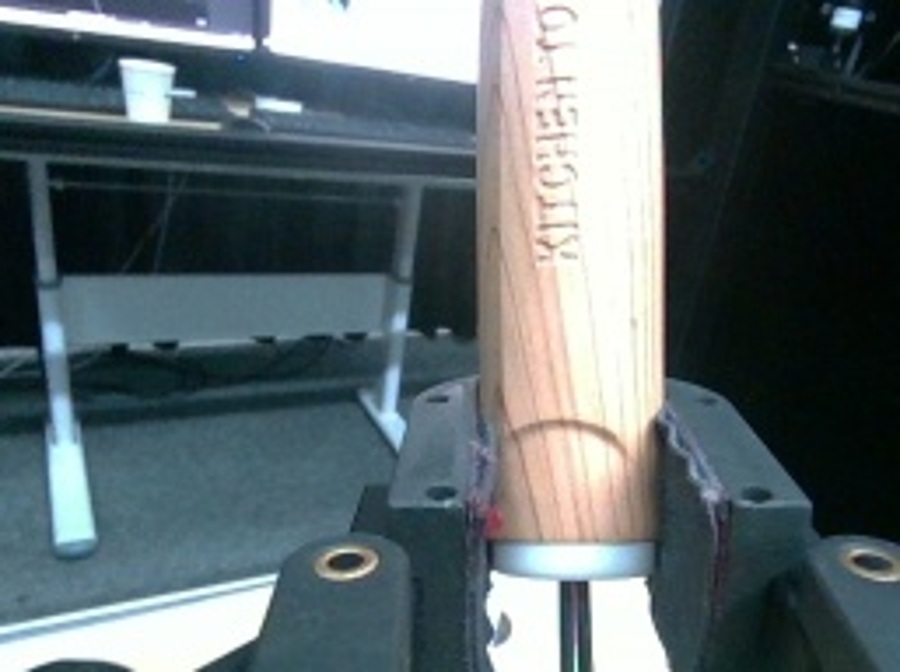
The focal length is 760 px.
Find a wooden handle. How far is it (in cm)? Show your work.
Position in the image: (569, 82)
Edge pixels: (481, 271), (660, 271)
Size in the image = 660 − 481 = 179 px
Real size ≈ 2.4 cm
Depth = focal length × real size / size in the image = 760 × 2.4 / 179 = 10.2 cm
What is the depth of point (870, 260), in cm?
144.4
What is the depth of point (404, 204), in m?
1.650
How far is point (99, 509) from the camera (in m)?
1.471
